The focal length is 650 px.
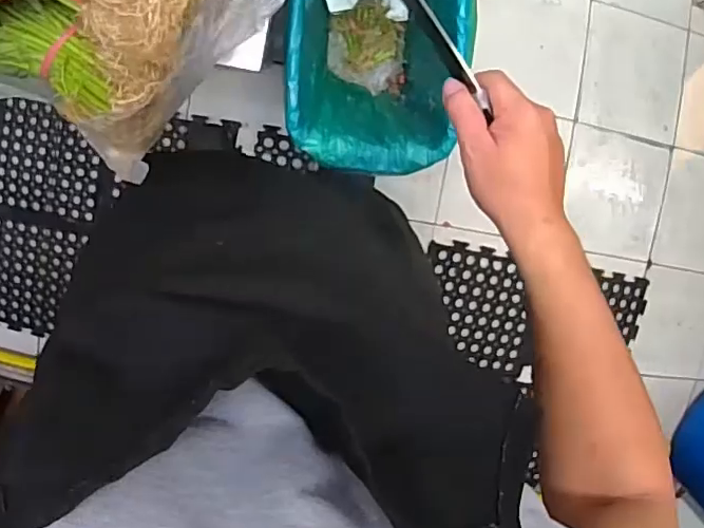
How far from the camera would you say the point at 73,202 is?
1426 millimetres

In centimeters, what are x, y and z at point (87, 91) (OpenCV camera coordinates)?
(-21.3, -14.0, 48.3)

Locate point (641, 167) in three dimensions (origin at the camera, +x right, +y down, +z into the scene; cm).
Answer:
(74.6, -22.4, 152.7)

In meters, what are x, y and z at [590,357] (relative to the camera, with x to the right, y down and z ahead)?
(0.180, 0.071, 0.460)

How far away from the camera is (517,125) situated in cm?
49.1

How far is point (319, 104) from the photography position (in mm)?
1077

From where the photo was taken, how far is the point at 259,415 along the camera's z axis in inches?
11.63

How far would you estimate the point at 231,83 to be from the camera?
1.439 meters

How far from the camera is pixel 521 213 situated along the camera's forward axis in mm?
496

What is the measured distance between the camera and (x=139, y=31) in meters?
0.388

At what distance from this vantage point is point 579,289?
482 mm

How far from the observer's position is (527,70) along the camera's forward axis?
4.816ft
